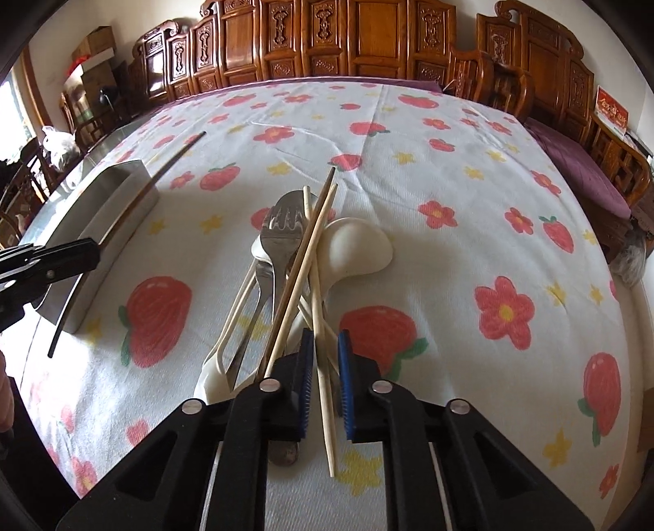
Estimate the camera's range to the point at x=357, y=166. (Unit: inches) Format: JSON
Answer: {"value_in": 9.4}
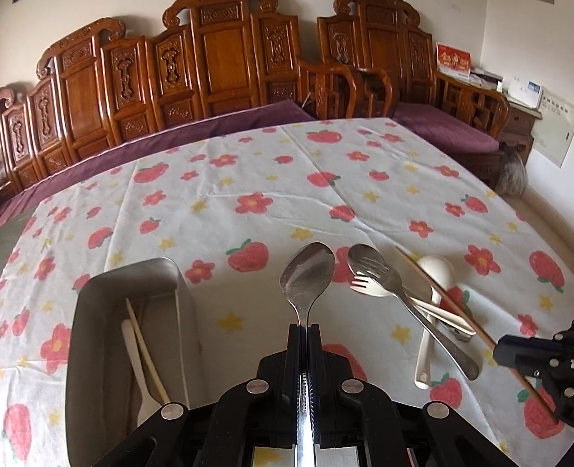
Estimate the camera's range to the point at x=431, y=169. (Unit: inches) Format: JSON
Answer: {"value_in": 18.8}
